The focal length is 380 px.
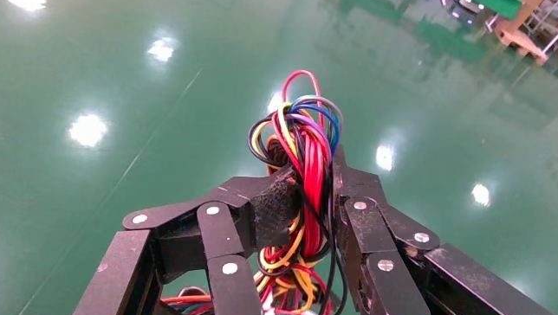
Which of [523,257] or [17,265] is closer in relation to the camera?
[17,265]

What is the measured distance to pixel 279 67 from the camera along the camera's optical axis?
2170 millimetres

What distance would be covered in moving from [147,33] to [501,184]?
7.142ft

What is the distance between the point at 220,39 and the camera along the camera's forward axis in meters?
2.15

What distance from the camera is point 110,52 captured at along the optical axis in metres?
1.76

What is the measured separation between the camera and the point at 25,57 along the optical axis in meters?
1.56

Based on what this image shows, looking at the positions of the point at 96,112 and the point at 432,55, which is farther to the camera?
the point at 432,55

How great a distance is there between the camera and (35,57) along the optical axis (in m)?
1.58

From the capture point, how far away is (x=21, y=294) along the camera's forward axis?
1.05 meters

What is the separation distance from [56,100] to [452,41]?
3.22 m

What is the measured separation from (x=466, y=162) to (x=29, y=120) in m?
2.20

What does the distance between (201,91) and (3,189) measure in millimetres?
885

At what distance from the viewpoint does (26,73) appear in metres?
1.52

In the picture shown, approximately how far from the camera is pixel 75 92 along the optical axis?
5.077 ft

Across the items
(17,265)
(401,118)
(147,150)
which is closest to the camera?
(17,265)

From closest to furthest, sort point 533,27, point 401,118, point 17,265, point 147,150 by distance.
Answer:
point 17,265 < point 147,150 < point 401,118 < point 533,27

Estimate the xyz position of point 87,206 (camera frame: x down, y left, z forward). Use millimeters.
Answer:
(160, 625, 1265)

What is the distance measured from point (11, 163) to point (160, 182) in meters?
0.47

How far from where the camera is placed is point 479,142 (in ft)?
7.98

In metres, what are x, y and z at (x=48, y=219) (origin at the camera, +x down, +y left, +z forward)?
(0.191, 0.712, 1.195)

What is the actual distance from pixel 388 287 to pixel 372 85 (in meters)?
2.45

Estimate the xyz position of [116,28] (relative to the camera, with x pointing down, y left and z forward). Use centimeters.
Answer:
(-64.2, 80.2, 188.9)

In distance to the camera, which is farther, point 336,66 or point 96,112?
point 336,66
